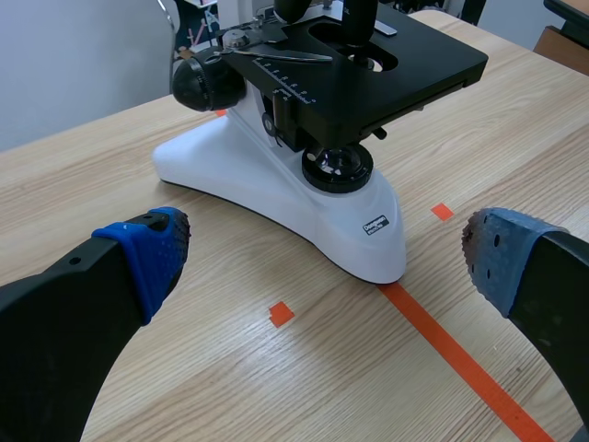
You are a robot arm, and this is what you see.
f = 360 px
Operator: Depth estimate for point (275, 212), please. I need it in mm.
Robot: 358
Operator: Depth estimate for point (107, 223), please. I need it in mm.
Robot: 388
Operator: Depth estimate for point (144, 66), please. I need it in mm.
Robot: 1324
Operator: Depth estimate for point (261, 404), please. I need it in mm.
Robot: 280
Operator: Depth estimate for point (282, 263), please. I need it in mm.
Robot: 358
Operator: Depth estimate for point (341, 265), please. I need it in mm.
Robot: 330
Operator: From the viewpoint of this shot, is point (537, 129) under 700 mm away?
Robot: Yes
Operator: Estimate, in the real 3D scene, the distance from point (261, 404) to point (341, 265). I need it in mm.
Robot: 133
